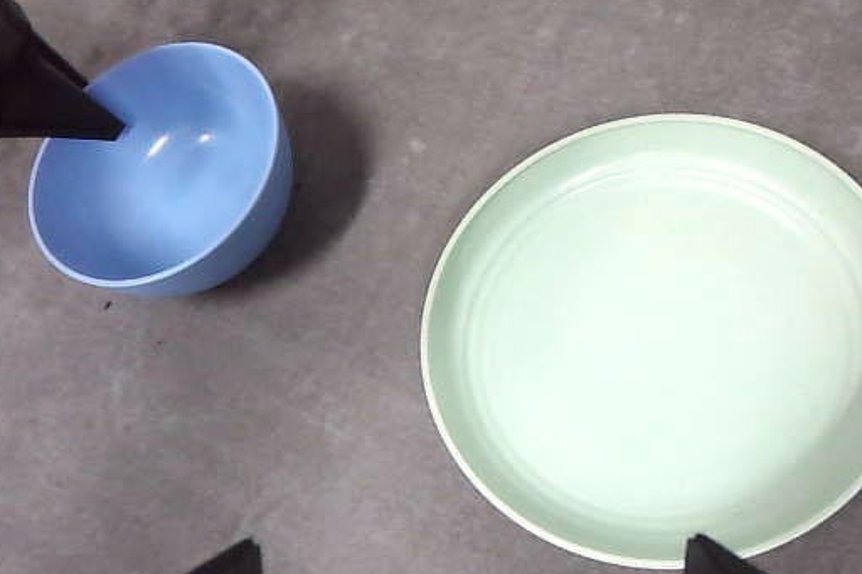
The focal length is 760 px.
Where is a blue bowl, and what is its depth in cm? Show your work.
Location: (162, 209)
Endpoints: (34, 170), (292, 170)
Size in pixels = 292 - 34 = 258 px
Actual size: about 13.1 cm
Depth = focal length * actual size / size in pixels = 760 * 13.1 / 258 = 38.6 cm
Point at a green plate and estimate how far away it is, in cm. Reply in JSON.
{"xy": [674, 318], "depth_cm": 33.6}
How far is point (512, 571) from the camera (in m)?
0.323
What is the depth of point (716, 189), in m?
0.348
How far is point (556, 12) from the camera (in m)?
0.410
